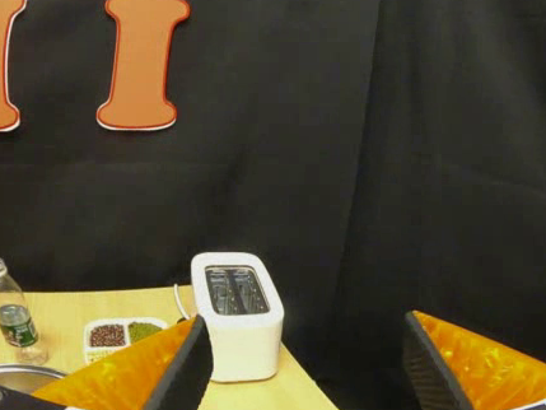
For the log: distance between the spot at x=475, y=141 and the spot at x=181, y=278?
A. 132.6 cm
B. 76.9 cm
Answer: B. 76.9 cm
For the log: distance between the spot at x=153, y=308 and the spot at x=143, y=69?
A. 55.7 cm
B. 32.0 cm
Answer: A. 55.7 cm
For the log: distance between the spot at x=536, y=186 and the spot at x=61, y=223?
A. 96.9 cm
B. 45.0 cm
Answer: A. 96.9 cm
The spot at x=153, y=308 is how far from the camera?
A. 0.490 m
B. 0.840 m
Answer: B. 0.840 m
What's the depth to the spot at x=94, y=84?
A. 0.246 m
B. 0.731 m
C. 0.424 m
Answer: B. 0.731 m
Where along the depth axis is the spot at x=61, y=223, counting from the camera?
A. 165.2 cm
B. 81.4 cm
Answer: B. 81.4 cm
